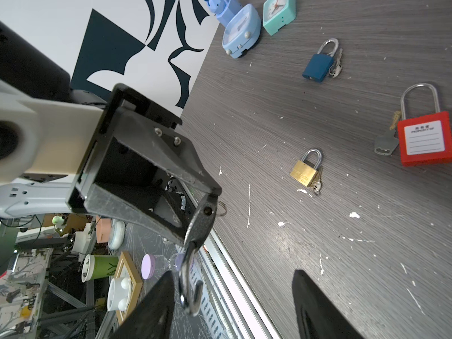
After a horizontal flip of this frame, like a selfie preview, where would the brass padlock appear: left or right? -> left
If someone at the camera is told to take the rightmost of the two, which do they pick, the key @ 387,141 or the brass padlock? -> the key
